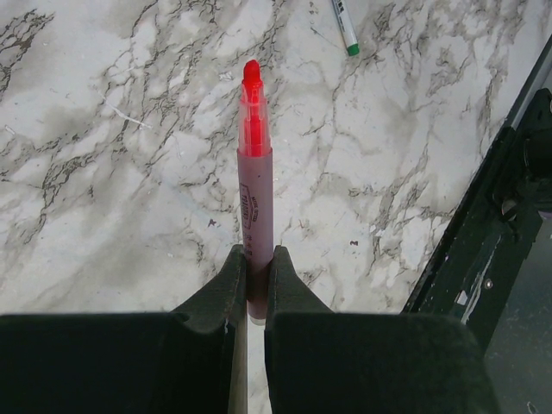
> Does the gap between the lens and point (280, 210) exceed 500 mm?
No
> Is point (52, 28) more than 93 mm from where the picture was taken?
Yes
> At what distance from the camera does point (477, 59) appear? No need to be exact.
Roughly 406 mm
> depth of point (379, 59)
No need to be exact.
Roughly 336 mm
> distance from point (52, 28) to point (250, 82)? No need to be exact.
Roughly 202 mm
